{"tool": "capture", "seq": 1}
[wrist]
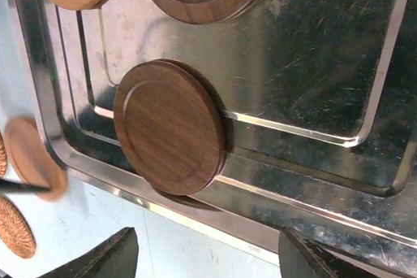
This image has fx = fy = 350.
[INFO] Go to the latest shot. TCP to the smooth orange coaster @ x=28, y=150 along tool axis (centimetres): 17.0
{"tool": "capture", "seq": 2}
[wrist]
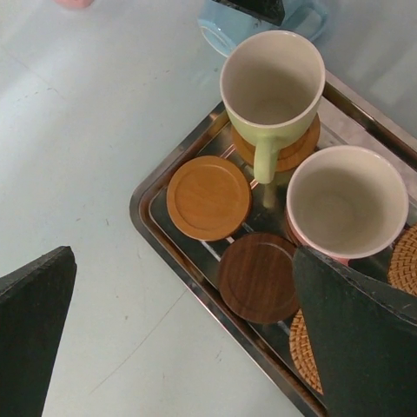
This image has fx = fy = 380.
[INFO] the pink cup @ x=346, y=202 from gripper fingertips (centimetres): 25.6
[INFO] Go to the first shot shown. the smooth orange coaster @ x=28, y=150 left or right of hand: left
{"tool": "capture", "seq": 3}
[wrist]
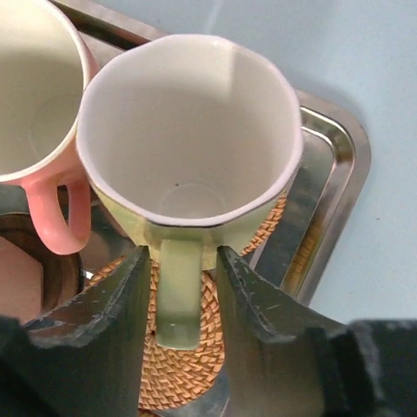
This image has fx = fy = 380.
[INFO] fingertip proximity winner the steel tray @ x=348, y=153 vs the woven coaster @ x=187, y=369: woven coaster
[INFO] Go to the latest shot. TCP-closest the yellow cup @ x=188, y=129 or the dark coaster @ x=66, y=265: yellow cup
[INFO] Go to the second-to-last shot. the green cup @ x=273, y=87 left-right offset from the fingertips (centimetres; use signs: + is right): +8.1
